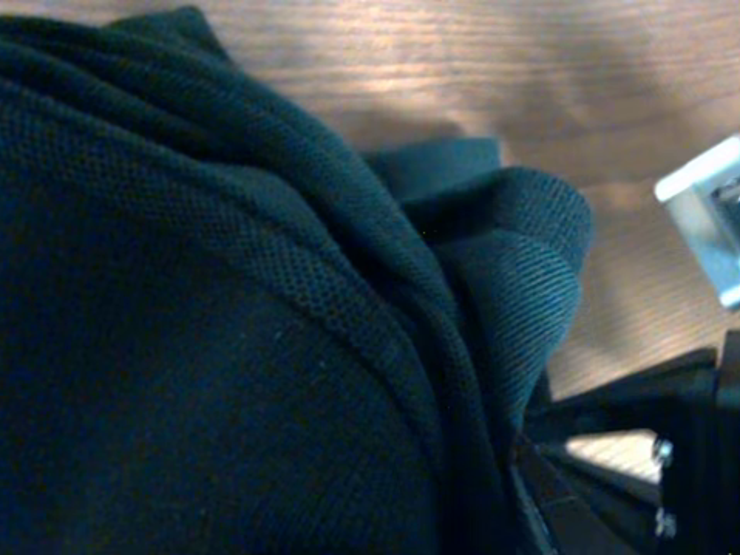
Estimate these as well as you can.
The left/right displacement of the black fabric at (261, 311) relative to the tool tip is 4 centimeters left.
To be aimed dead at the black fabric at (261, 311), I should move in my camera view up.
